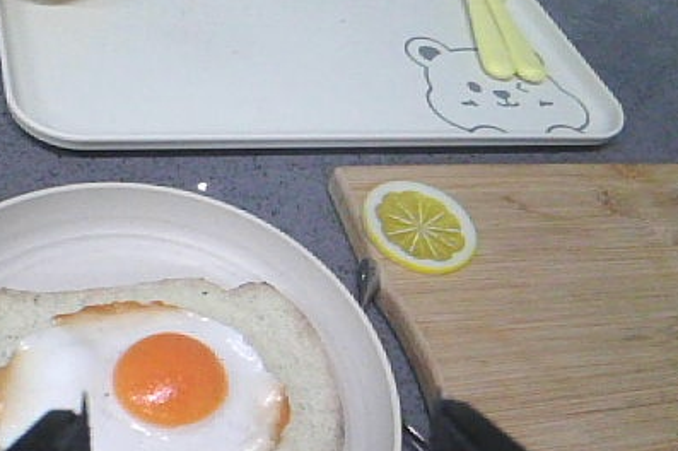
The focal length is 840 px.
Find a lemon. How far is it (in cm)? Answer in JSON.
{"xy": [414, 222], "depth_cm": 40.8}
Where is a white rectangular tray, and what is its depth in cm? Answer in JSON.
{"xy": [274, 19], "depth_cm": 53.0}
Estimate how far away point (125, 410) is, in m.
0.297
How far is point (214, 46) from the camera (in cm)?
49.5
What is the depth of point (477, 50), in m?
0.561
